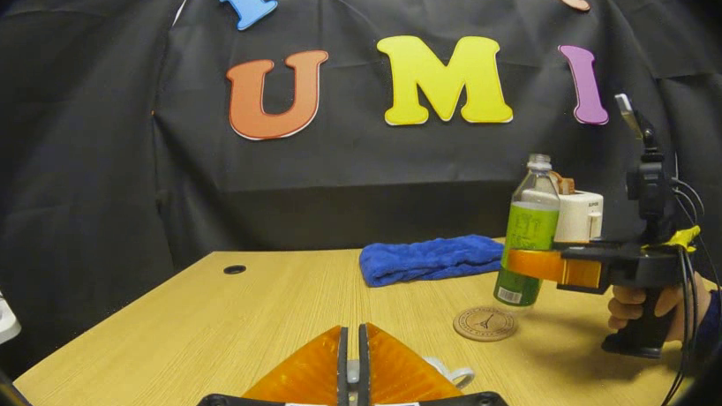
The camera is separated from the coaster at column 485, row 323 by 0.314 meters.
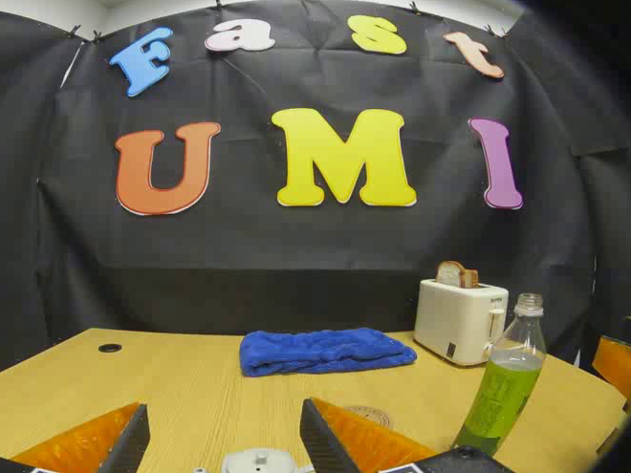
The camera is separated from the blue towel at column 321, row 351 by 0.479 meters.
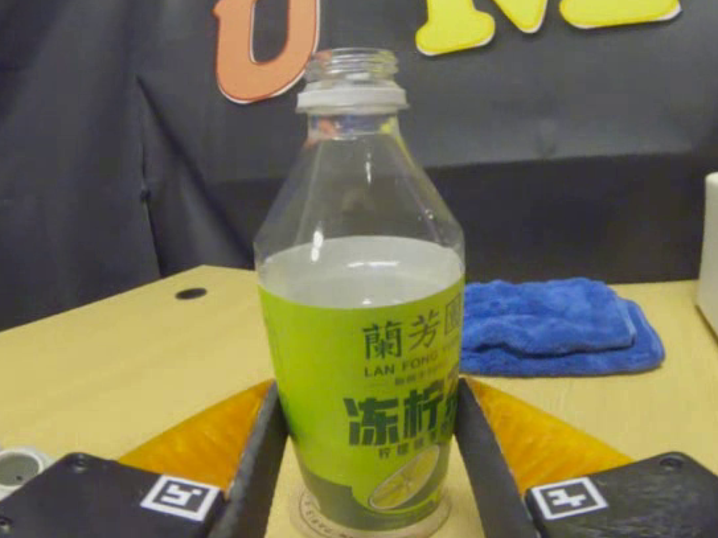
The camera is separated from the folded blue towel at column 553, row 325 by 0.348 meters.
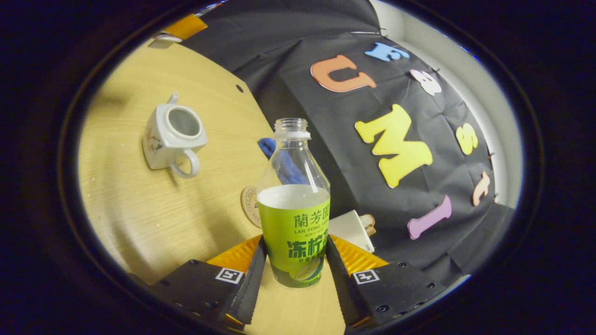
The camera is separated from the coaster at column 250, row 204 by 0.259 meters.
